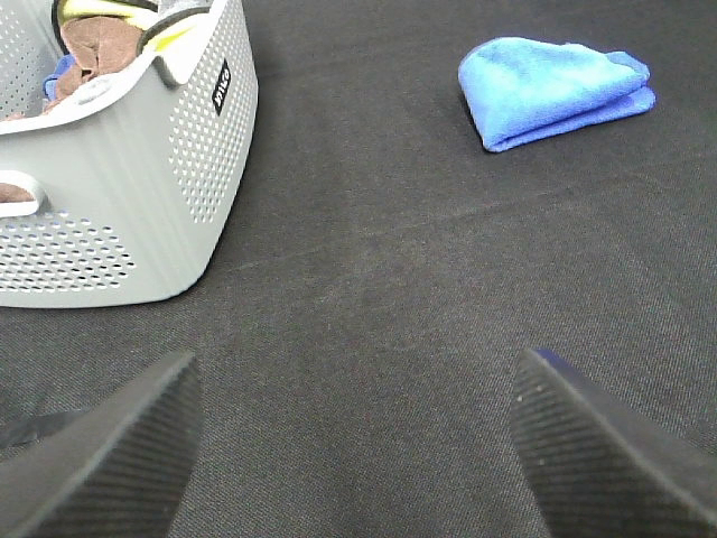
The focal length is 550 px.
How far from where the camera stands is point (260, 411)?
15.11 inches

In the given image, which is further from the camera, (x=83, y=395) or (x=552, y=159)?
(x=552, y=159)

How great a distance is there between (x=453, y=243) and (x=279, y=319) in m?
0.16

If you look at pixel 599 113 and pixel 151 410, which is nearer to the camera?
pixel 151 410

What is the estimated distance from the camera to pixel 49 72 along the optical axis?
616 mm

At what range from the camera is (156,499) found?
0.10m

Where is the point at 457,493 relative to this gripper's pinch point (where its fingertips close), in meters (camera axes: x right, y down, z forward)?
(0.062, 0.120, 0.219)

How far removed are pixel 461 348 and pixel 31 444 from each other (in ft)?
1.00

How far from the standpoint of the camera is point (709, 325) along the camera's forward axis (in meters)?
0.40

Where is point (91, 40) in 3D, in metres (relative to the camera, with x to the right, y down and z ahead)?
(-0.288, -0.221, 0.607)

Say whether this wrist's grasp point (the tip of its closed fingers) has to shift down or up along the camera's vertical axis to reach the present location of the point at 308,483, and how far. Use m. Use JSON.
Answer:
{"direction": "down", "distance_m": 0.119}

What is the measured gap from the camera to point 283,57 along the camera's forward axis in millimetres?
683

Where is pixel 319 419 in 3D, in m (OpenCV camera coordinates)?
(-0.025, 0.119, 0.376)

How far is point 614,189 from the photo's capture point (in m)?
0.50

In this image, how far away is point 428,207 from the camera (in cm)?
49.9

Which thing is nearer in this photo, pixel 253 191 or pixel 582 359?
pixel 582 359

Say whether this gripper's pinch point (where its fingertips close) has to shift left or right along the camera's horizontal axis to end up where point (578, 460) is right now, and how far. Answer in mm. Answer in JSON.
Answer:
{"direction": "right", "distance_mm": 37}

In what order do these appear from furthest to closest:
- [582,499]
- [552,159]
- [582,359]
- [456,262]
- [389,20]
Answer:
[389,20] > [552,159] > [456,262] > [582,359] > [582,499]

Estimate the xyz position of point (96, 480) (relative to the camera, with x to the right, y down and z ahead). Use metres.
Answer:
(-0.035, 0.032, 0.075)

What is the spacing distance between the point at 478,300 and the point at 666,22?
0.48 meters

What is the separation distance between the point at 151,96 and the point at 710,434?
0.42m

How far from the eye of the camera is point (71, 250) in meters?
0.39

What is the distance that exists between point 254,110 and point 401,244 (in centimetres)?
22.7

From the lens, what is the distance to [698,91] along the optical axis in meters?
0.58

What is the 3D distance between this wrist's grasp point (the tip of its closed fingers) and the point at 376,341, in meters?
0.29

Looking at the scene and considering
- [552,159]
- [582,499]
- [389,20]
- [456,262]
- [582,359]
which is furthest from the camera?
[389,20]

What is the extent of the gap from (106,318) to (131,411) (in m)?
0.39
